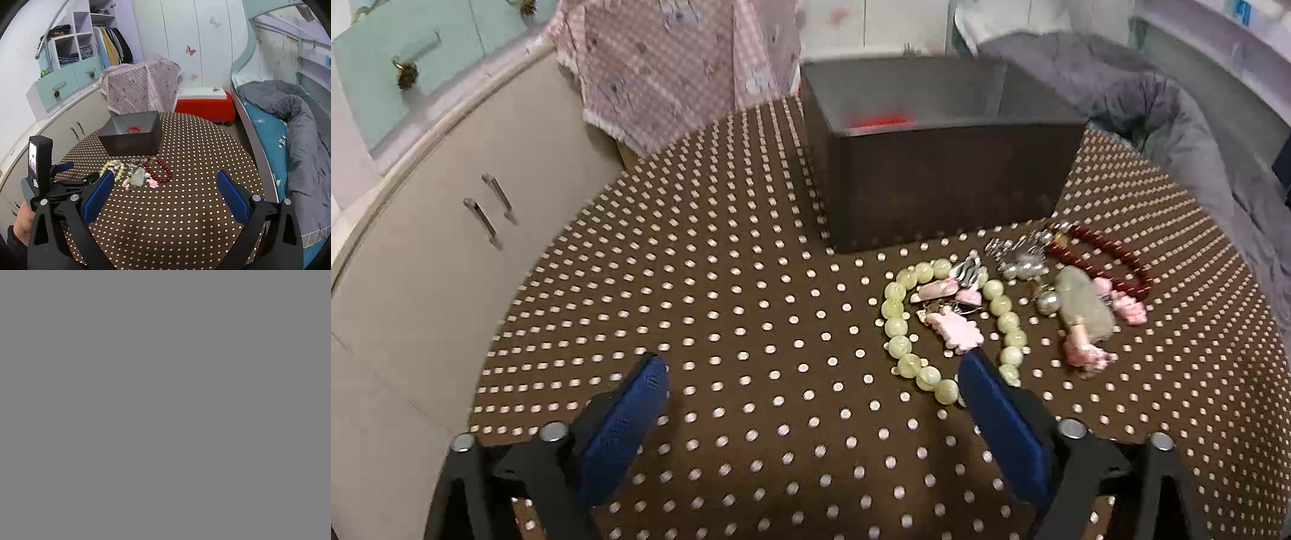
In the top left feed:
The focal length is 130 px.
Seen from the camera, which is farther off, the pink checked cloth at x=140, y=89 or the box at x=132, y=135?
pink checked cloth

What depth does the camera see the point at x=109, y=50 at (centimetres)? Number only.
99.3

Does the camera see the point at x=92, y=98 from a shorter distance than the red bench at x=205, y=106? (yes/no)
yes

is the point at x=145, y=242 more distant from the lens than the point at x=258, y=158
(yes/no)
no

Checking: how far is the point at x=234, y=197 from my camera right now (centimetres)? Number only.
7.1

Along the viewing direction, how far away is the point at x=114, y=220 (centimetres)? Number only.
17.6

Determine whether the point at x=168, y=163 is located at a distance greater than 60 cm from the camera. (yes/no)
no

